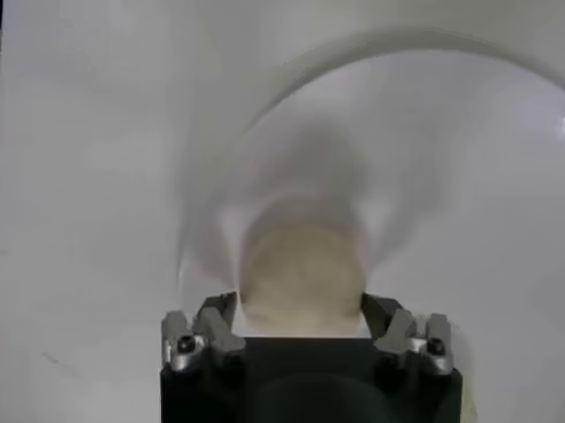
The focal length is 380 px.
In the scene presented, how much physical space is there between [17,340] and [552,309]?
1.179 feet

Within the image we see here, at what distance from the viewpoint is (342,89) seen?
223 mm

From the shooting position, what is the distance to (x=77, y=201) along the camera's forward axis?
0.240 meters

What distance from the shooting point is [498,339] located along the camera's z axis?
25.8 centimetres

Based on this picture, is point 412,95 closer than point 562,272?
Yes

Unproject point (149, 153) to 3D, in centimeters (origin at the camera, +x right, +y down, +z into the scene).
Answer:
(-8.6, -3.7, 24.1)

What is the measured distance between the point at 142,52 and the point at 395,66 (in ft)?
0.516

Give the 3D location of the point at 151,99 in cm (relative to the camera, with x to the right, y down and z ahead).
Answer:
(-8.4, -7.1, 23.9)

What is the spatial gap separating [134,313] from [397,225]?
0.181m

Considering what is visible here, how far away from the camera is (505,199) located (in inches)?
9.79

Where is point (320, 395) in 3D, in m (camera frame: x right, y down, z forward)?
(0.013, 0.063, 0.127)

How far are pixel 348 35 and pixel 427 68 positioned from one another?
56mm

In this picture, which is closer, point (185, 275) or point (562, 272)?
point (185, 275)

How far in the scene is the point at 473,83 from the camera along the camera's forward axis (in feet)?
0.754

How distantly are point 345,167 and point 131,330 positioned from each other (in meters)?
0.174

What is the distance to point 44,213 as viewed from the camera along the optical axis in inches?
9.42

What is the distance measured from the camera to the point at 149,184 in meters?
0.242

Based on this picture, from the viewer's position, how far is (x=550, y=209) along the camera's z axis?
251 mm

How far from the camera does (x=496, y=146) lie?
0.242 meters

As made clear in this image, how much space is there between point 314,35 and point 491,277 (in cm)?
20.0
